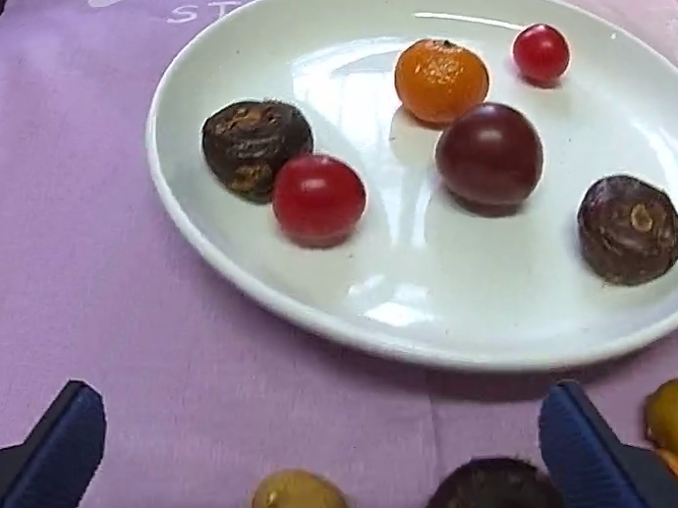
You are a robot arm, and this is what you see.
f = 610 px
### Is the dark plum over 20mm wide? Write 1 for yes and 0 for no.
1

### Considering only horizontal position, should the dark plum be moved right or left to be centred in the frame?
Left

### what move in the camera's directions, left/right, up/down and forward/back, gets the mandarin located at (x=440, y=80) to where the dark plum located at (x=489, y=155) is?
Right: 10mm, down: 38mm and back: 38mm

